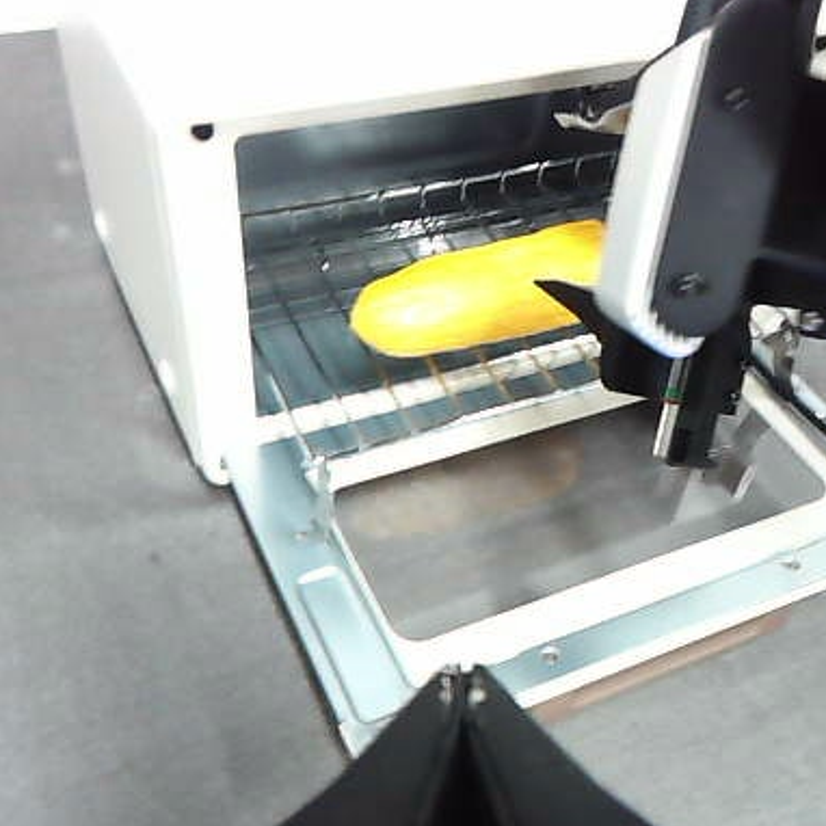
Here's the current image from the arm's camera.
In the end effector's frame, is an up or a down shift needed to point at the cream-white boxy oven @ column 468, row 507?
down
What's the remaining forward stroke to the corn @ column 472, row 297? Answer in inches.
12.5in
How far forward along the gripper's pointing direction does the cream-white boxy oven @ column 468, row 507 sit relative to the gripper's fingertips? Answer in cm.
34.5cm
